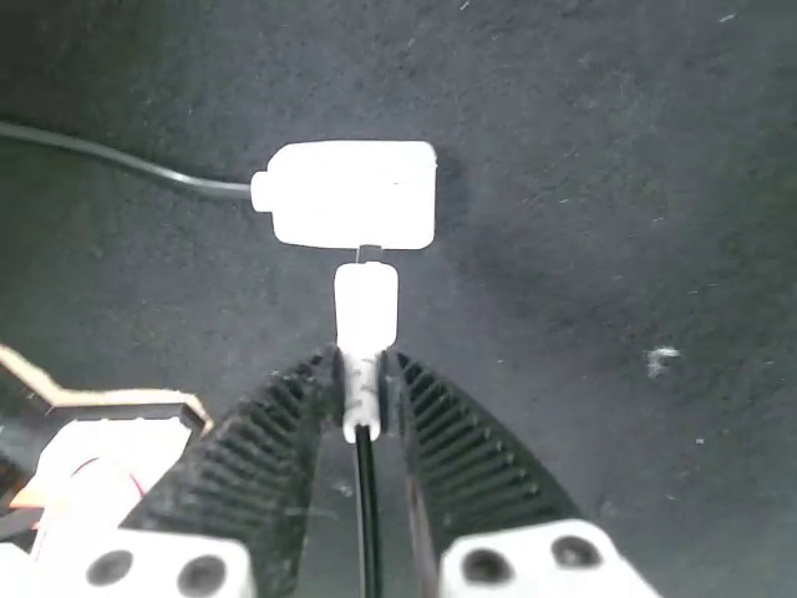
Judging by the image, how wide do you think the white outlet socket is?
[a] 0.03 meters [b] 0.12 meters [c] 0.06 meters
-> [a] 0.03 meters
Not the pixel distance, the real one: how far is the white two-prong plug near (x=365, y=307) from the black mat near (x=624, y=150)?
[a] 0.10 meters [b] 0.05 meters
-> [a] 0.10 meters
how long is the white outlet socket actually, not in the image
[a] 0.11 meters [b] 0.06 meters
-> [b] 0.06 meters
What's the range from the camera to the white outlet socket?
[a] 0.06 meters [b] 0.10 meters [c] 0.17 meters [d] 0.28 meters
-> [c] 0.17 meters
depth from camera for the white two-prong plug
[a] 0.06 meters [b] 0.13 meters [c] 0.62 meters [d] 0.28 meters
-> [b] 0.13 meters
